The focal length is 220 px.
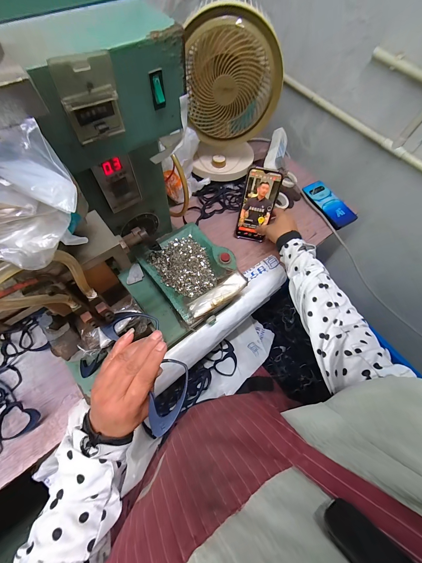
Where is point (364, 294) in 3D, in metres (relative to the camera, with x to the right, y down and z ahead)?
(0.700, 0.057, 1.017)

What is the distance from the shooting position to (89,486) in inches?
9.21

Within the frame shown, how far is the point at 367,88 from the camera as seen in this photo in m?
0.618

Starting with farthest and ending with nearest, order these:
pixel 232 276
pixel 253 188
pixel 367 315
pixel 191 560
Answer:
pixel 367 315 → pixel 253 188 → pixel 232 276 → pixel 191 560

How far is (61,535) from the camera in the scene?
0.748ft

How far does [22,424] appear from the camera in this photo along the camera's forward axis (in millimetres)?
392

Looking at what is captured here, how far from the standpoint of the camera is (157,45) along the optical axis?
18.8 centimetres

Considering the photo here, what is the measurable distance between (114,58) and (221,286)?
34.3 centimetres

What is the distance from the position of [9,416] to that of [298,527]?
1.565 ft

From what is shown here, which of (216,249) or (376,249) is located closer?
(216,249)

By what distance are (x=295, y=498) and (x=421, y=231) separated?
2.919ft

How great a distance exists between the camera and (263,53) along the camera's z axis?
0.412 metres

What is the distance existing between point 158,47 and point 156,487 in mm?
424

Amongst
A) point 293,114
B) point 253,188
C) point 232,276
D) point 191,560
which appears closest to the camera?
point 191,560

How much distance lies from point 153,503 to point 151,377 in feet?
0.397

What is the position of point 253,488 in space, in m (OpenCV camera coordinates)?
(0.040, 0.193, 0.207)

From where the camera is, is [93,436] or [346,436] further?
[93,436]

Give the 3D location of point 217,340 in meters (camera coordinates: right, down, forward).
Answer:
(0.014, 0.129, 0.488)

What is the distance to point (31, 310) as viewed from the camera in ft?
0.756

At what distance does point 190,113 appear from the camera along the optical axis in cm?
49.2

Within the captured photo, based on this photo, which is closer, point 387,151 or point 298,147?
point 387,151

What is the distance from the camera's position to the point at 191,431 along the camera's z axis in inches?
11.96

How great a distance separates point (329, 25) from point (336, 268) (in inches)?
32.45
